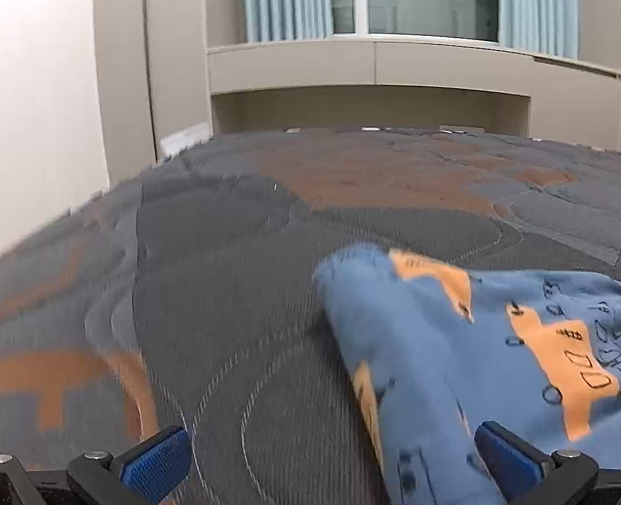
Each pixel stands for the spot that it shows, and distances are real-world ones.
The straight-line distance between the point at (545, 362) and the point at (118, 433) is 21cm.
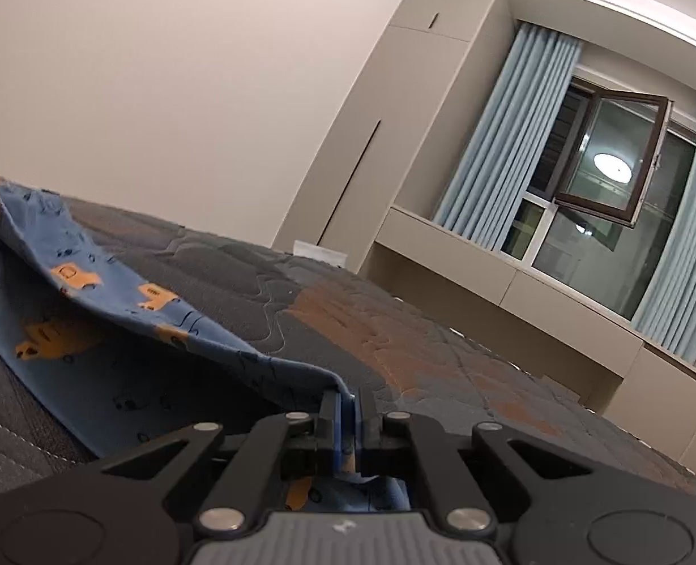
The straight-line distance between the point at (317, 344) and the point at (451, 262) is 146cm.
